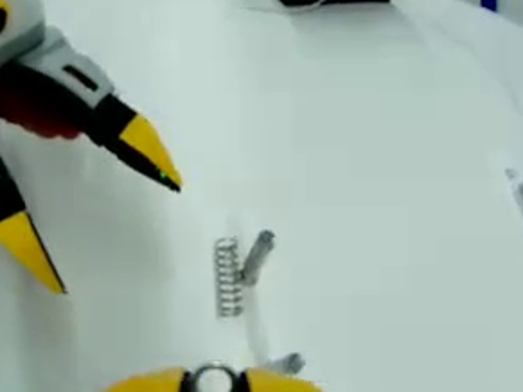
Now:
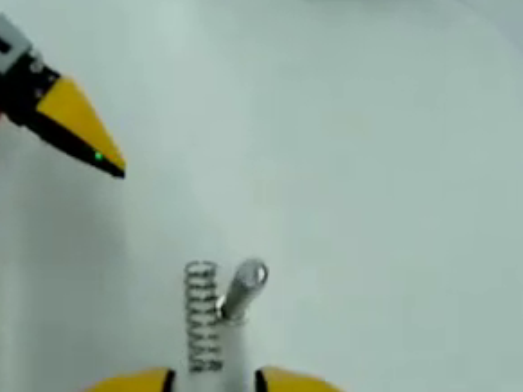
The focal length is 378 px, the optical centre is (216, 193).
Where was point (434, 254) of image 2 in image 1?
[403, 244]
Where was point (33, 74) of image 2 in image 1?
[115, 110]
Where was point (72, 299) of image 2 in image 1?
[133, 268]
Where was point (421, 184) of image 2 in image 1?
[395, 191]
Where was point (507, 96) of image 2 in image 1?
[479, 119]
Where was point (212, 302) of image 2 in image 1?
[238, 271]
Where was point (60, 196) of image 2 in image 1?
[120, 193]
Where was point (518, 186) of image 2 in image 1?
[481, 195]
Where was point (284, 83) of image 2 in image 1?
[290, 111]
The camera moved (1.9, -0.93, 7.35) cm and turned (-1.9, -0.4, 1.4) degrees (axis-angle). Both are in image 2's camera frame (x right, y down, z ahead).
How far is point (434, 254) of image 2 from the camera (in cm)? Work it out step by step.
Match in image 1: (403, 244)
Lens distortion: too large to triangulate
Depth by eye ≈ 20.4 cm
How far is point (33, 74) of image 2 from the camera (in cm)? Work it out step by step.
Match in image 1: (115, 110)
Lens distortion: too large to triangulate
Depth by eye ≈ 14.5 cm
